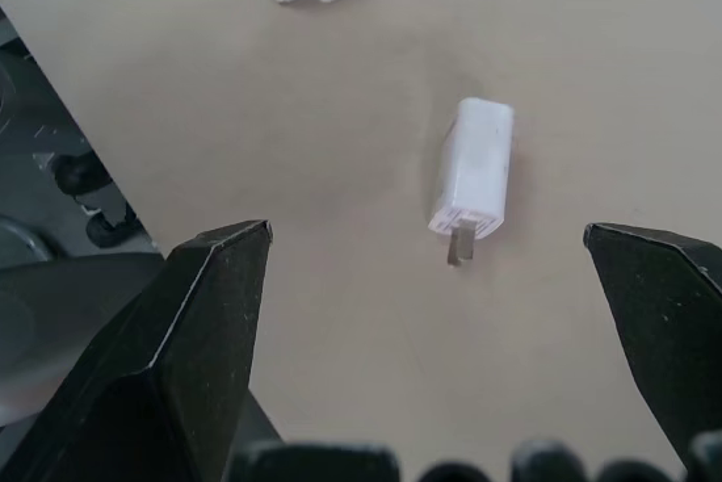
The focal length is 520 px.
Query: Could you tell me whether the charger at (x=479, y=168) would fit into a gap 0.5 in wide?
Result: No.
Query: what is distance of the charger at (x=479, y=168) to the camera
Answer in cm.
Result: 18.9 cm.
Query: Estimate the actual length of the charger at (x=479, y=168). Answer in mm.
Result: 63 mm.
